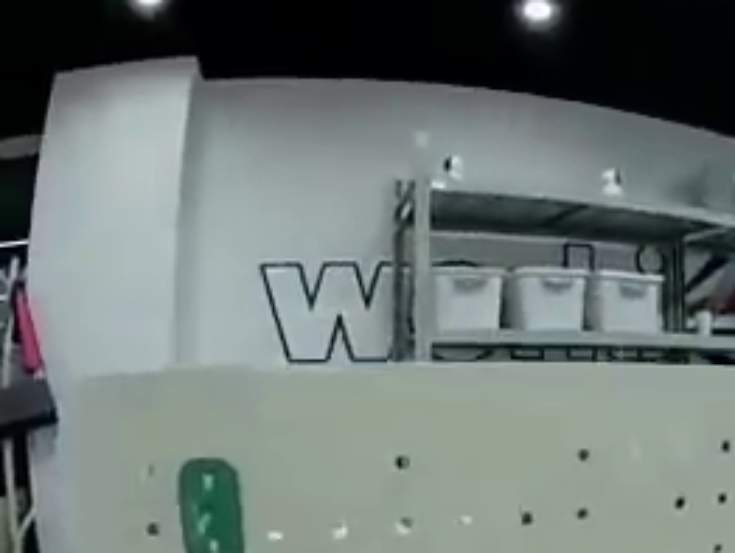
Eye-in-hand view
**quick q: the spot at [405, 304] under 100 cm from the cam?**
No

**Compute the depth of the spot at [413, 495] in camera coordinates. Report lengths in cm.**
Estimated at 22.2 cm.

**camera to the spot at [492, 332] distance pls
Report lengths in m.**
It's 2.151 m away.

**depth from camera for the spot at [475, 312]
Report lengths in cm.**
The camera is 217.7 cm from the spot at [475, 312].

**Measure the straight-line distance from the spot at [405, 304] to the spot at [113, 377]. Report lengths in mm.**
~2424 mm

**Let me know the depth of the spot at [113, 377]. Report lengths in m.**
About 0.221 m from the camera.

